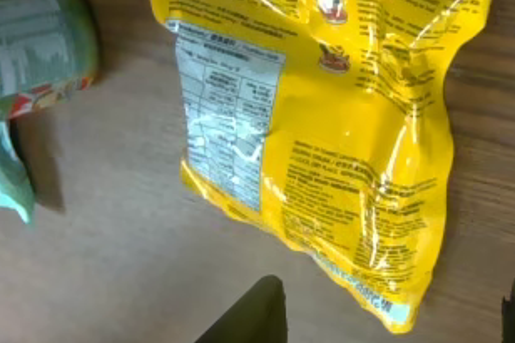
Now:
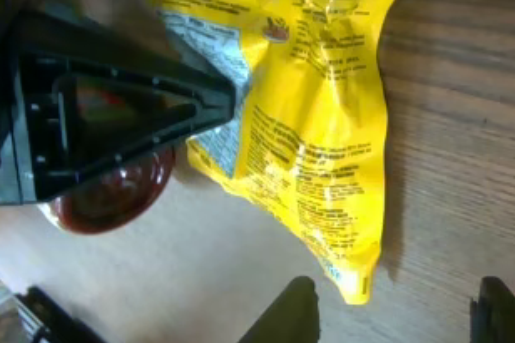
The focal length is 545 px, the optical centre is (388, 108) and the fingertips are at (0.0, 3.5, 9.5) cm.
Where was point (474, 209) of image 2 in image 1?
out of view
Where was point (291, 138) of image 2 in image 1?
[368, 173]
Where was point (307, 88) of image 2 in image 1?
[383, 123]
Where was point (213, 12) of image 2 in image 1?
[250, 32]
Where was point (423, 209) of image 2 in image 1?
[480, 239]
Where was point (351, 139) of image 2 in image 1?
[423, 176]
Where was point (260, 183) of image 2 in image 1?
[304, 220]
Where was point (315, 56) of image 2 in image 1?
[392, 90]
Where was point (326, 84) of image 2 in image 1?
[407, 122]
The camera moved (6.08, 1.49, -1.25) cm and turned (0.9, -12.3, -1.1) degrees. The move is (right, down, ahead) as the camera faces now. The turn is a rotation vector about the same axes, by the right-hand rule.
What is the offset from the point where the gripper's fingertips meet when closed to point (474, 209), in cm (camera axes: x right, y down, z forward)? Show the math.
Same point in image 1: out of view, so can't triangulate
Depth by eye ≈ 18.0 cm
Right of the camera = (x - centre x) × depth / focal length = (474 - 388) × 18.0 / 545 = 2.8 cm
Down from the camera = (y - centre y) × depth / focal length = (209 - 108) × 18.0 / 545 = 3.3 cm
From the fingertips = (right, down, depth) - fingertips = (2.8, 3.3, 18.0) - (0.0, 3.5, 9.5) = (2.8, -0.2, 8.5) cm
Would the fingertips close on that exact spot? no
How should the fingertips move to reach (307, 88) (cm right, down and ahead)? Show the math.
Same point in image 1: (383, 123)
Lens distortion: small
With the camera's turn undone = (383, 123) rotated by (-0.9, 12.3, 1.1) degrees = (501, 133)
Parallax in x = 501 - 307 = 194 px
Pixels from centre = 501 - 388 = 113 px
Depth = (focal length × move right - pixels from centre × move ahead) / parallax = (545 × 6.08 - 113 × (-1.25)) / 194 = (3313.6 - (-141.25)) / 194 = 3454.85 / 194 = 17.8 cm
Right of the camera = (x - centre x) × depth / focal length = (307 - 388) × 17.8 / 545 = -2.6 cm
Down from the camera = (y - centre y) × depth / focal length = (88 - 108) × 17.8 / 545 = -0.7 cm
From the fingertips = (right, down, depth) - fingertips = (-2.6, -0.7, 17.8) - (0.0, 3.5, 9.5) = (-2.6, -4.2, 8.3) cm
Would the fingertips close on that exact spot? no
